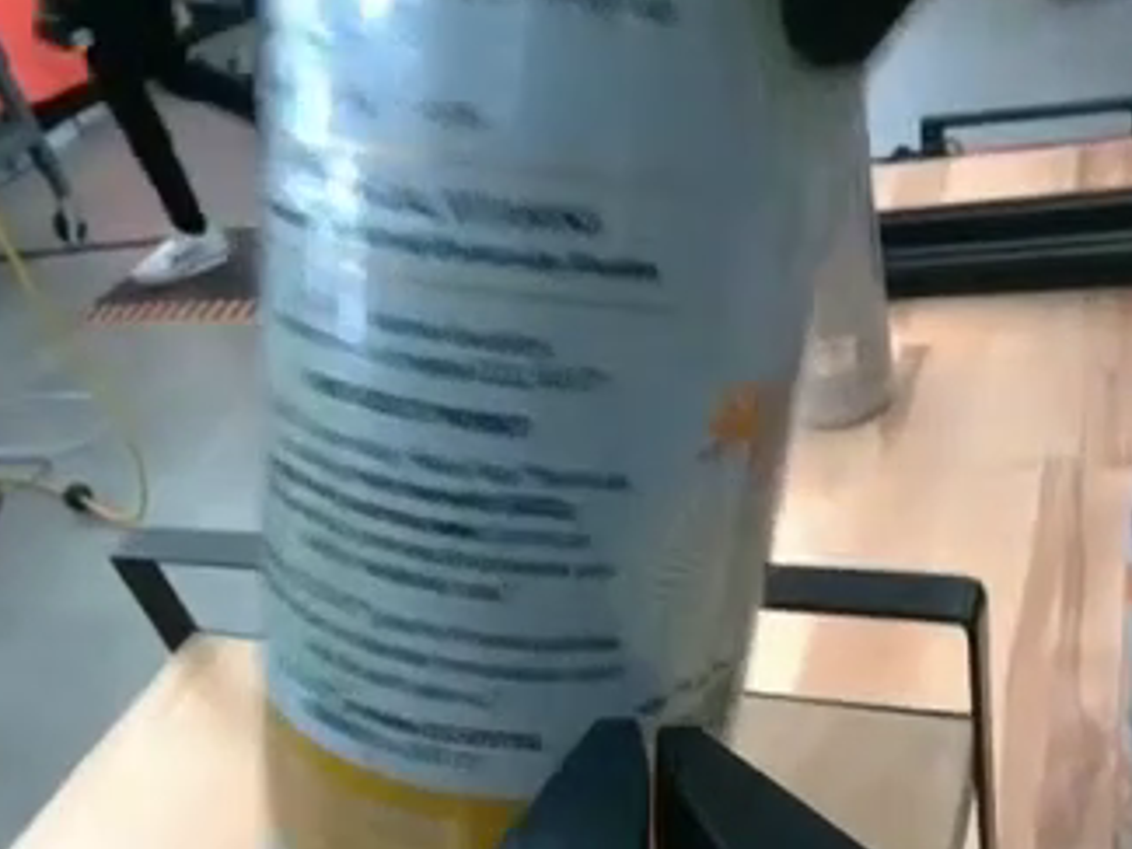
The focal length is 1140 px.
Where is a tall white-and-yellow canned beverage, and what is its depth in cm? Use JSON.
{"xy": [553, 190], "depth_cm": 9.1}
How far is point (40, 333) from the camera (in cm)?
344.5
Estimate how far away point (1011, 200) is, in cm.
62.9
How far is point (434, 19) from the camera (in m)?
0.088
